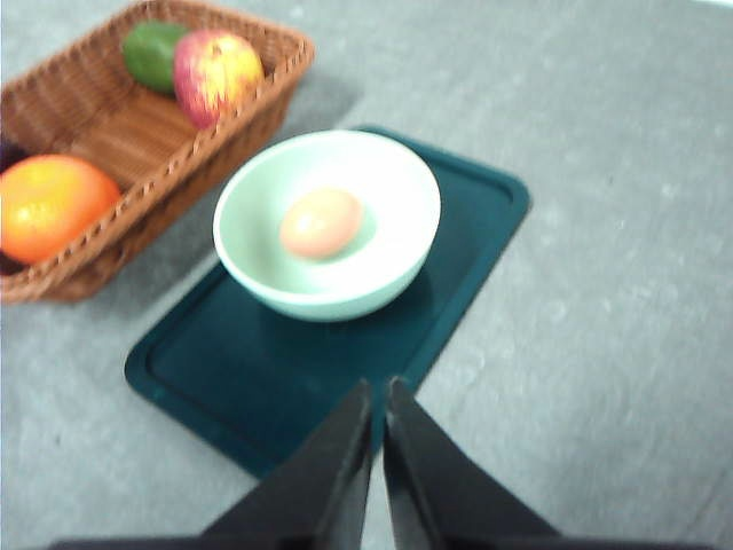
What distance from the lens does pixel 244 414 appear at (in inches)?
11.69

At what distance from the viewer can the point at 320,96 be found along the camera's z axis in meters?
0.473

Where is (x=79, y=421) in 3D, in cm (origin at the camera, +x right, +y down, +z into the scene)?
(-17.3, 8.6, 30.4)

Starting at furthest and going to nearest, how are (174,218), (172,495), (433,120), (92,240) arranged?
(433,120)
(174,218)
(92,240)
(172,495)

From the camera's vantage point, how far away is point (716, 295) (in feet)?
1.070

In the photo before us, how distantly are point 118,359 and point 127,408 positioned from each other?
0.118 feet

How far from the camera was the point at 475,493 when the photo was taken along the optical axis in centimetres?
7.6

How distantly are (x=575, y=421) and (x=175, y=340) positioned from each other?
0.796 ft

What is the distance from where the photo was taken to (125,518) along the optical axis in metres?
0.270

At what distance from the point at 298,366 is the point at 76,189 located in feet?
0.592

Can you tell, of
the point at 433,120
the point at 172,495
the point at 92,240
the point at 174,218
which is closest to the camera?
the point at 172,495

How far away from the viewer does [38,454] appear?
29.3cm

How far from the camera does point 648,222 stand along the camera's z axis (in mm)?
364

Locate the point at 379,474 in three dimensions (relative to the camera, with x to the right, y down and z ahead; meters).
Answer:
(0.002, 0.107, 0.276)

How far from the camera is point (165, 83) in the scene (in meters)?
0.434

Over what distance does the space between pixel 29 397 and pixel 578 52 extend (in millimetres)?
519

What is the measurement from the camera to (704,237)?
35.3 centimetres

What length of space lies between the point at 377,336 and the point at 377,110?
22.7cm

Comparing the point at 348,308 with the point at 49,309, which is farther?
the point at 49,309

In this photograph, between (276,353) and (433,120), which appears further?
(433,120)

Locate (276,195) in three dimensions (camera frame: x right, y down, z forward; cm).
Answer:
(-6.6, -5.2, 34.5)

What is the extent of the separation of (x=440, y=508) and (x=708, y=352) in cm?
29.7

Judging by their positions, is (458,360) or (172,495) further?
(458,360)
